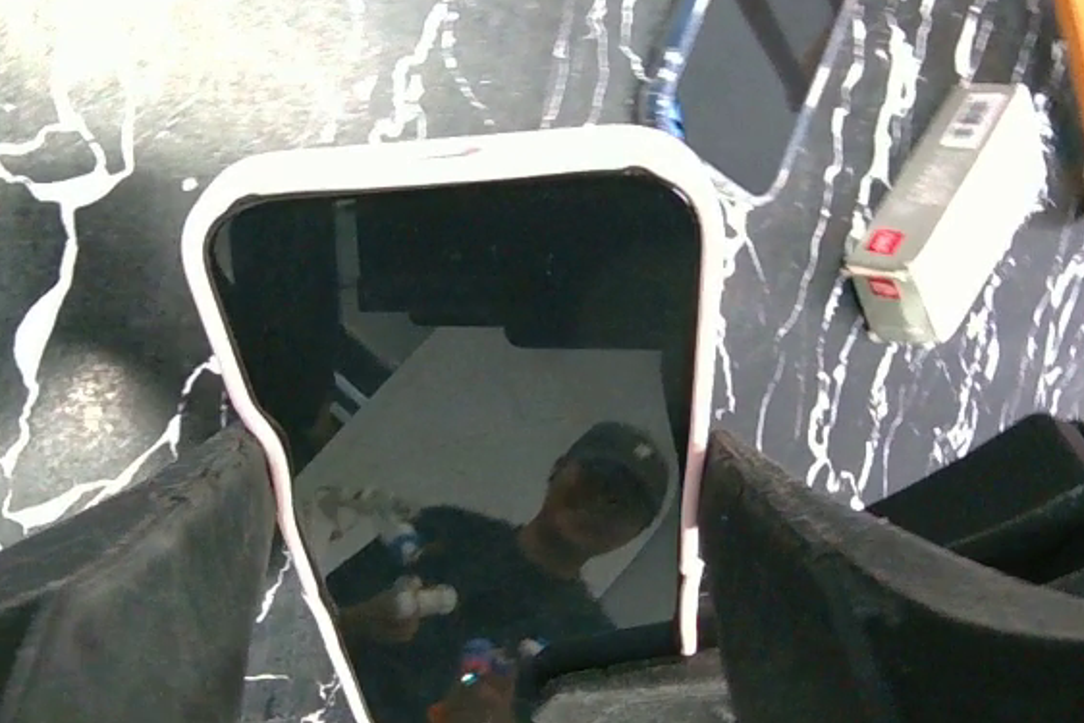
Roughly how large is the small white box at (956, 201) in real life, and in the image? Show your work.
True span: about 12.8 cm
Edges: (873, 331), (1028, 91)
Span in pixels = sqrt((1028 - 873)^2 + (331 - 91)^2) = 286 px
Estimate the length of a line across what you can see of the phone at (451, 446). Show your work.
True span: about 7.1 cm
Edges: (270, 461), (706, 425)
Span in pixels = sqrt((706 - 270)^2 + (461 - 425)^2) = 437 px
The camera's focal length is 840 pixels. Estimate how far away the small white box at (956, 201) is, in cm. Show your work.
Distance from the camera = focal length * true span / span in pixels = 840 * 12.8 / 286 = 37.6 cm
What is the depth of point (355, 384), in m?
0.127
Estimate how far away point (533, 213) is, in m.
0.111
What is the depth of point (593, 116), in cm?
26.4
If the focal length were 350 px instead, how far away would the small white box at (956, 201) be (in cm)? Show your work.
Distance from the camera = focal length * true span / span in pixels = 350 * 12.8 / 286 = 15.7 cm
